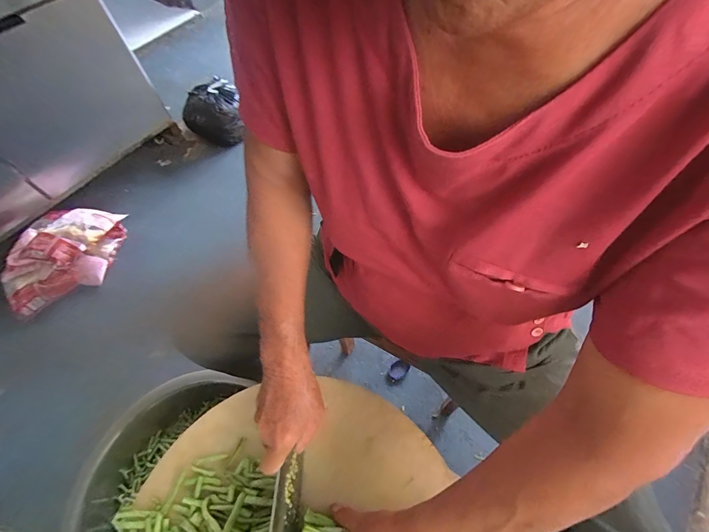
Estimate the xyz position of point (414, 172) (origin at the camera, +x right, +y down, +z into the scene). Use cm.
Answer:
(3.9, -6.1, 21.1)

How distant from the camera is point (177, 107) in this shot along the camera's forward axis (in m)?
1.490

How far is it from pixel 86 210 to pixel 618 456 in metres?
1.405

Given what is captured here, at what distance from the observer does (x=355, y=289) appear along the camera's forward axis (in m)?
0.422

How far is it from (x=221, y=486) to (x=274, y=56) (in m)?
0.474

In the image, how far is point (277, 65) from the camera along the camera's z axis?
0.210 metres

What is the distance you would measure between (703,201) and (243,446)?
1.626 feet

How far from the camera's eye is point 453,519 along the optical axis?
0.277 meters

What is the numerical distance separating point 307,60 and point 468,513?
14.15 inches

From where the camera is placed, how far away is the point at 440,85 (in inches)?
6.75

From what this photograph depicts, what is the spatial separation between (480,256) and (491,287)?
0.032 m

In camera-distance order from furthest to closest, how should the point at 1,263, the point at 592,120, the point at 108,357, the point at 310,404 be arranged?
the point at 108,357 → the point at 1,263 → the point at 310,404 → the point at 592,120

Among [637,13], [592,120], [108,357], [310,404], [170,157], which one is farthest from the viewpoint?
[170,157]

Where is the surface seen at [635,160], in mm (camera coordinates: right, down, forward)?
(124, -46, 143)

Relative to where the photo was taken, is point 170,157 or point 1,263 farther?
point 170,157

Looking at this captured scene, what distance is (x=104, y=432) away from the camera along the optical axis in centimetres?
123.9

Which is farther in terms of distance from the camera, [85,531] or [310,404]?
[85,531]

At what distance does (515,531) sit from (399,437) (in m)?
0.195

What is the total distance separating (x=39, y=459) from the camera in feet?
3.528

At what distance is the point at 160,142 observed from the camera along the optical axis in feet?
4.408

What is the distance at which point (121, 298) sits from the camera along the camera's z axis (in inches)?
48.59

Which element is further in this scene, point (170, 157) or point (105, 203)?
point (170, 157)

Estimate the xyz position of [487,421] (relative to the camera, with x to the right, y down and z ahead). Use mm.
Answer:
(178, 208, 436)
